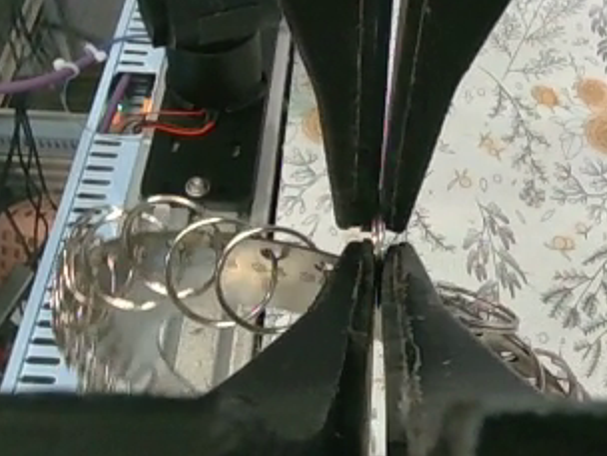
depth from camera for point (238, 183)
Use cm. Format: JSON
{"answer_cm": 50.5}
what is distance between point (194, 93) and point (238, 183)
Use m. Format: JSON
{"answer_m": 0.069}
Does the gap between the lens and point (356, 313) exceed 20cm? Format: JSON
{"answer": false}
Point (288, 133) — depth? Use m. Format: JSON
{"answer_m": 0.538}
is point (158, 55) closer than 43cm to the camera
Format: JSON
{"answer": false}
